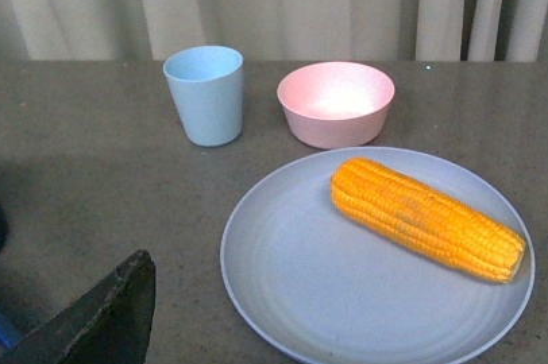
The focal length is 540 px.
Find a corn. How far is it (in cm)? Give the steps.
Position in the image: (389, 202)
Edges: (334, 175), (517, 267)
Apparent span = √((517 − 334)² + (267 − 175)²) = 205 px
Real span ≈ 15.3 cm
Depth = focal length × real span / apparent span = 540 × 15.3 / 205 = 40.3 cm
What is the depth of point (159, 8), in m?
0.688
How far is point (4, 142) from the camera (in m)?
0.568
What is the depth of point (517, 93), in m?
0.649
